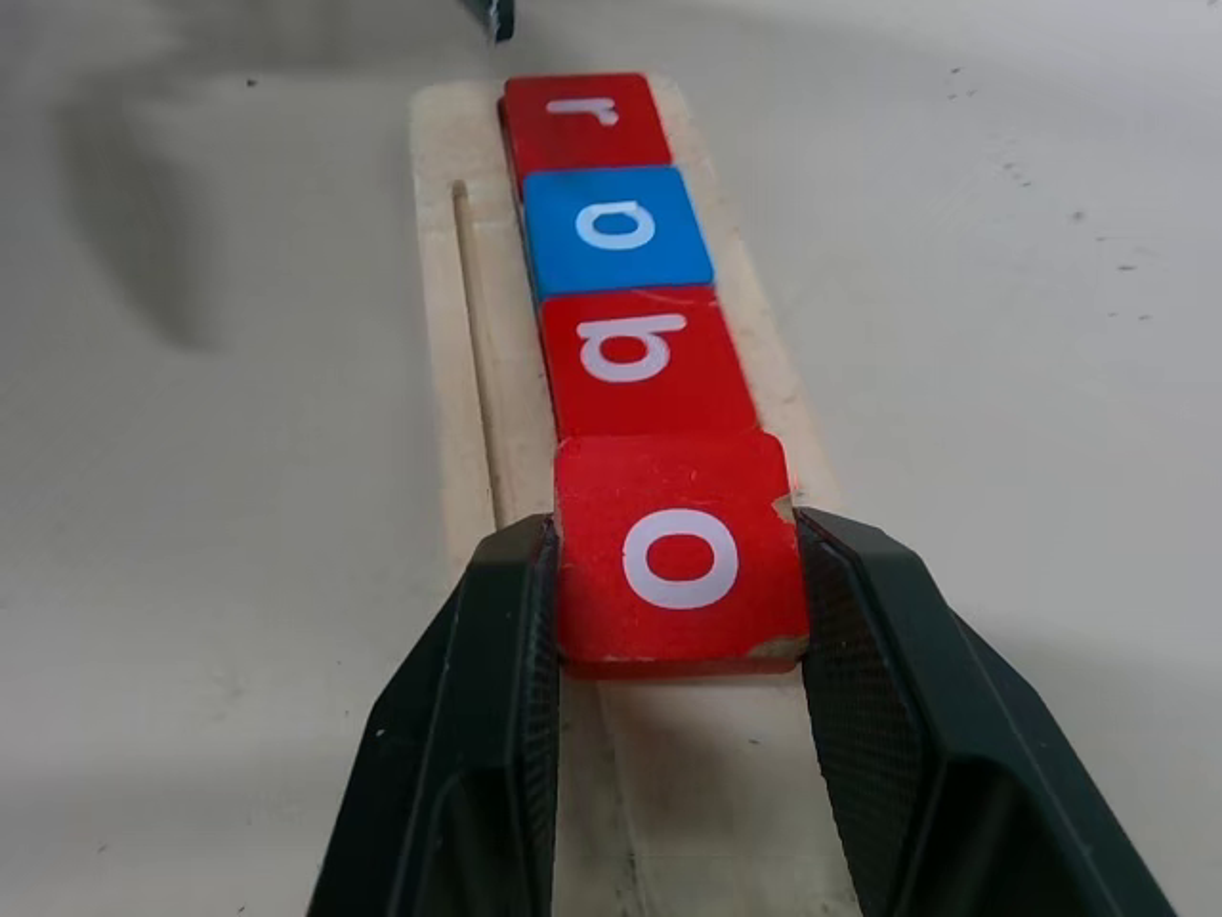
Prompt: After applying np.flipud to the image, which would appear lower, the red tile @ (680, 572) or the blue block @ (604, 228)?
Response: the blue block

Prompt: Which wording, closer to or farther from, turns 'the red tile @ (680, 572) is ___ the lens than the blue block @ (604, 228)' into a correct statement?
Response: closer to

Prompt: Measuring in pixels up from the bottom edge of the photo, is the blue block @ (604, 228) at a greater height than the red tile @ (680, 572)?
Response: yes

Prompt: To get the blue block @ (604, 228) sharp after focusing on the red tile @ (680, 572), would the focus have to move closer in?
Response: no

